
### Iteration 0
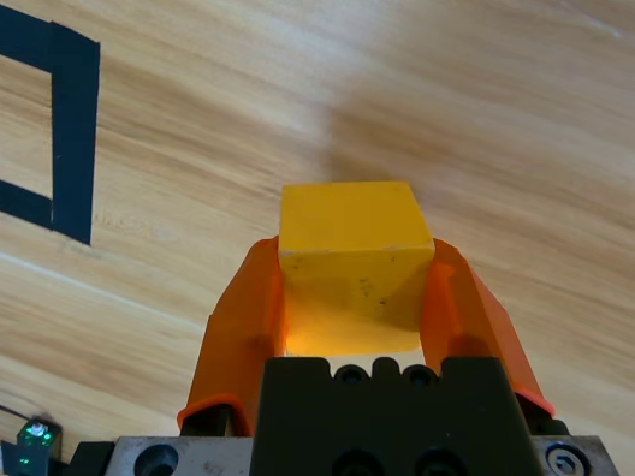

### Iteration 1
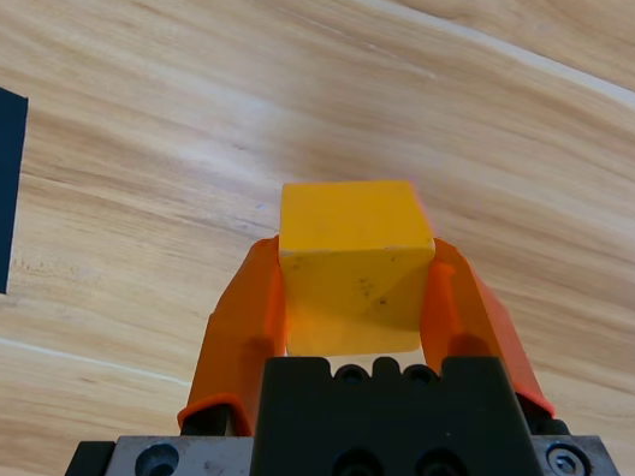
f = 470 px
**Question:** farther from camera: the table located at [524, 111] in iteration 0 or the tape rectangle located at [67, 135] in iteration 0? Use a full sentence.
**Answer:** Given the table located at [524, 111] in iteration 0 and the tape rectangle located at [67, 135] in iteration 0, the farther one from the lens is the tape rectangle.


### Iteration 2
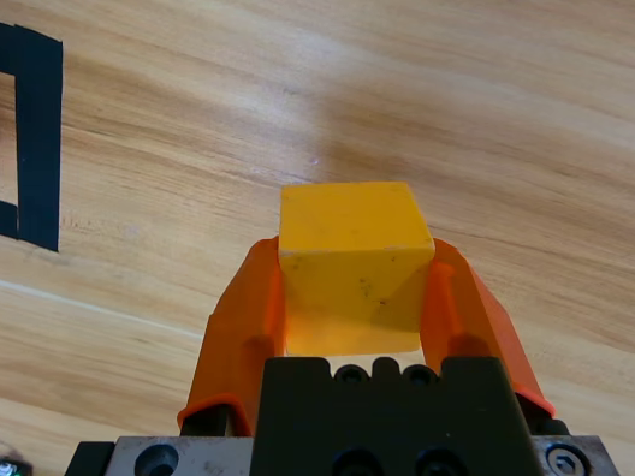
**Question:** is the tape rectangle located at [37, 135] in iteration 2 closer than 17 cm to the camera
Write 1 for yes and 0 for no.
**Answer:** 0

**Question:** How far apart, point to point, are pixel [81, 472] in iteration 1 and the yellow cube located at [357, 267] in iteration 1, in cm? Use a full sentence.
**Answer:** The distance of pixel [81, 472] in iteration 1 from the yellow cube located at [357, 267] in iteration 1 is about 7.5 cm.

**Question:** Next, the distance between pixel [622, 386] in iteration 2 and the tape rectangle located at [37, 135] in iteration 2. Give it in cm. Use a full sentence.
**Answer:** The straight-line distance between pixel [622, 386] in iteration 2 and the tape rectangle located at [37, 135] in iteration 2 is 31.0 cm.

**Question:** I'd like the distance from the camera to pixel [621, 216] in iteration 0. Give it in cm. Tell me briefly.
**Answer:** The scene depth at pixel [621, 216] in iteration 0 is 17.4 cm.

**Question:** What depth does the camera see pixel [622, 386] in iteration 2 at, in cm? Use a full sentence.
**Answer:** The z-distance from the camera to pixel [622, 386] in iteration 2 is 24.2 cm.

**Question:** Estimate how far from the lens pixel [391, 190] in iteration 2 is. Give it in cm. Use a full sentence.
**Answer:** Along the camera's viewing axis, pixel [391, 190] in iteration 2 is 14.2 cm out.

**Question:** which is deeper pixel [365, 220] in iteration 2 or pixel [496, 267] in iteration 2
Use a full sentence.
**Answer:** Between pixel [365, 220] in iteration 2 and pixel [496, 267] in iteration 2, the greater distance from the camera belongs to pixel [496, 267] in iteration 2.

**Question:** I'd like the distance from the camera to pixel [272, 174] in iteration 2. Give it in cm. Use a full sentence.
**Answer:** Seen from the camera, pixel [272, 174] in iteration 2 lies at a depth of 20.6 cm.

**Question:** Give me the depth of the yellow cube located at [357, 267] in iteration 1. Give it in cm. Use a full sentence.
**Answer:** From where the picture was taken, the yellow cube located at [357, 267] in iteration 1 is about 12.6 cm away.

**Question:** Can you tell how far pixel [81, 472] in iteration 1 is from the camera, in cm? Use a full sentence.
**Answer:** Seen from the camera, pixel [81, 472] in iteration 1 lies at a depth of 7.8 cm.

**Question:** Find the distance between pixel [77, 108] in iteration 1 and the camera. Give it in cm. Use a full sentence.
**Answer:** Seen from the camera, pixel [77, 108] in iteration 1 lies at a depth of 21.0 cm.

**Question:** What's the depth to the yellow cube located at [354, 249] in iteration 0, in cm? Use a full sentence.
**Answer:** Along the camera's viewing axis, the yellow cube located at [354, 249] in iteration 0 is 12.3 cm out.

